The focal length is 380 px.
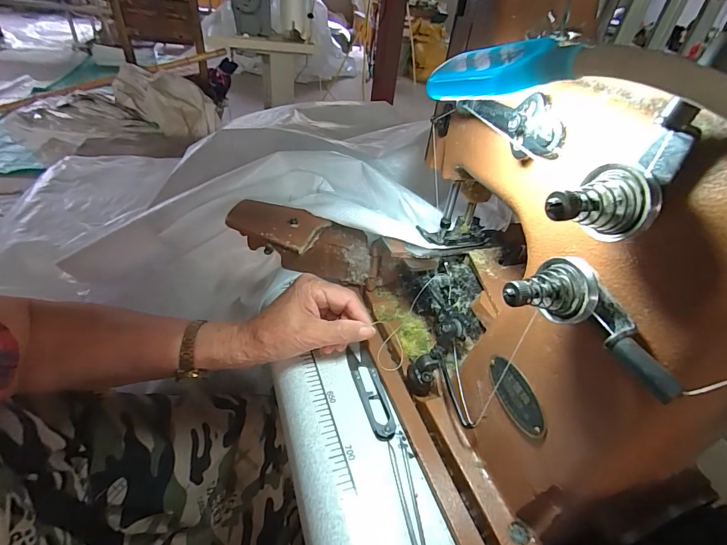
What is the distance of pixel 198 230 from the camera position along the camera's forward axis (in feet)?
1.412

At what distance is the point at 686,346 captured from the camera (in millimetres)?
152

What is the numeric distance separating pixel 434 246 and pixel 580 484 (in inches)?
8.39

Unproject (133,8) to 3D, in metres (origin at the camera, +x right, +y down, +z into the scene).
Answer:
(-1.039, -1.197, 1.737)

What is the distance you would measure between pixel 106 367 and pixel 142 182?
0.933m

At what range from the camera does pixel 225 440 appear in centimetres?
48.0

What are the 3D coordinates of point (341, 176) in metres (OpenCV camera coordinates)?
(-0.024, -0.106, 0.425)

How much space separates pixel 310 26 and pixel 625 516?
6.712ft

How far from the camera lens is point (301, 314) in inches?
13.21

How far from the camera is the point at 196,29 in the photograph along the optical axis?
1.791 metres

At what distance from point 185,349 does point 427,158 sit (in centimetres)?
26.9

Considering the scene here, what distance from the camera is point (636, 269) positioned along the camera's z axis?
0.548 ft

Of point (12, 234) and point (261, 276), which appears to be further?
point (12, 234)

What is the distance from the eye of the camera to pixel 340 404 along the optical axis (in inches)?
13.05

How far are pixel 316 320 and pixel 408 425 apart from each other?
0.117 metres

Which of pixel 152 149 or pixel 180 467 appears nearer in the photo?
pixel 180 467

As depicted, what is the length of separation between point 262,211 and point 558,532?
356mm

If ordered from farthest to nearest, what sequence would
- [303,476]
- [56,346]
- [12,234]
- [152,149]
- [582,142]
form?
1. [152,149]
2. [12,234]
3. [56,346]
4. [303,476]
5. [582,142]

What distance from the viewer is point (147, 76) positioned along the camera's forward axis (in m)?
1.648

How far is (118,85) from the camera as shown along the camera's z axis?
1.631 metres

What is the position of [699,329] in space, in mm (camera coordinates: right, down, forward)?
(129, 22, 147)

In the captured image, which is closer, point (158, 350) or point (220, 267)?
point (158, 350)

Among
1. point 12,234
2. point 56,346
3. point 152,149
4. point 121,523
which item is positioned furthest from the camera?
point 152,149
